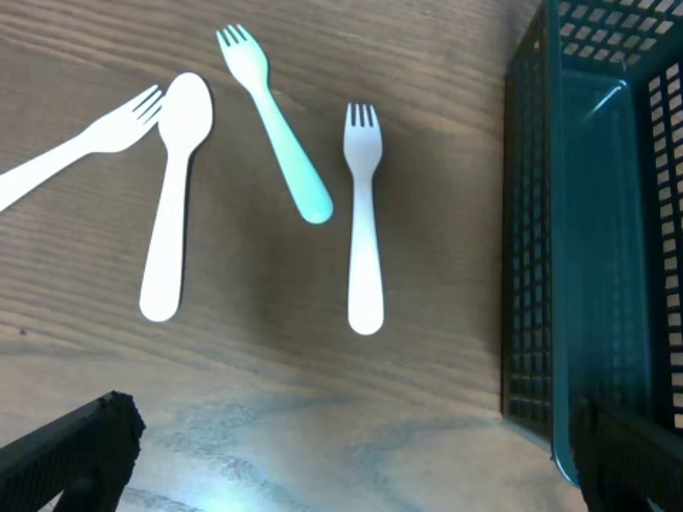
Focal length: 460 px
fingertip-to-glossy white plastic spoon at (185, 118) distance: 265 millimetres
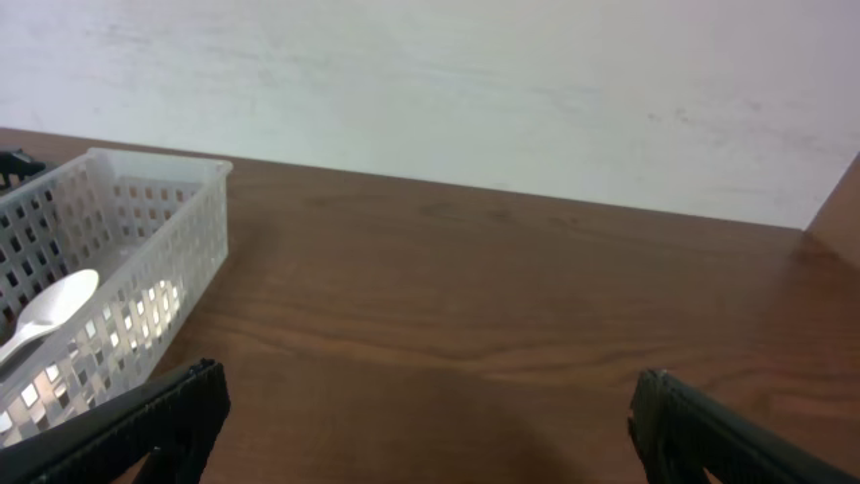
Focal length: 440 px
fingertip-to-white basket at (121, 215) distance: 412 millimetres
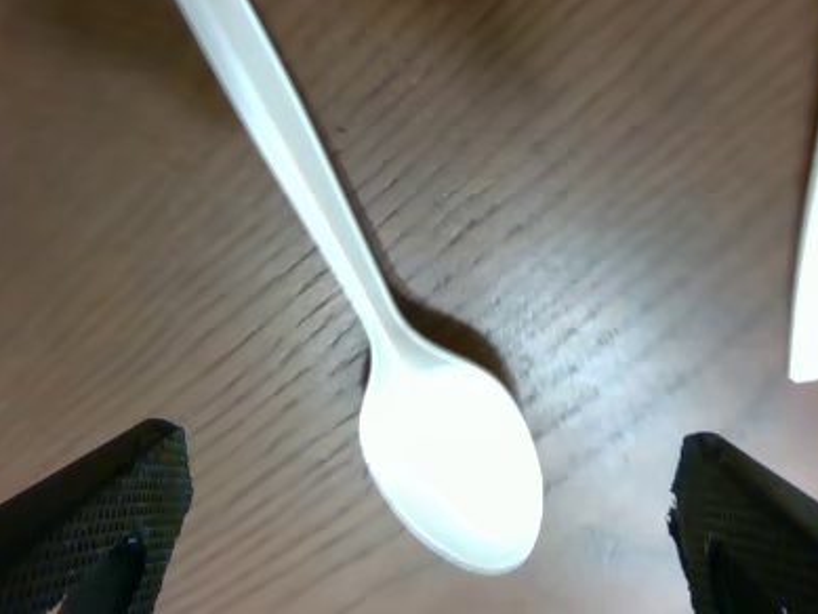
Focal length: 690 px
fingertip-to-spoon at (444, 436) distance: 64 millimetres
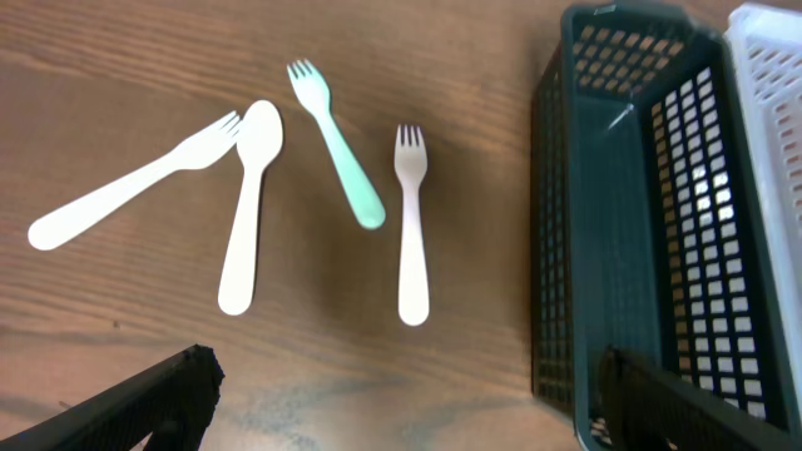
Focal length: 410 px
fingertip-to-glossy white plastic spoon at (260, 138) distance: 266 millimetres
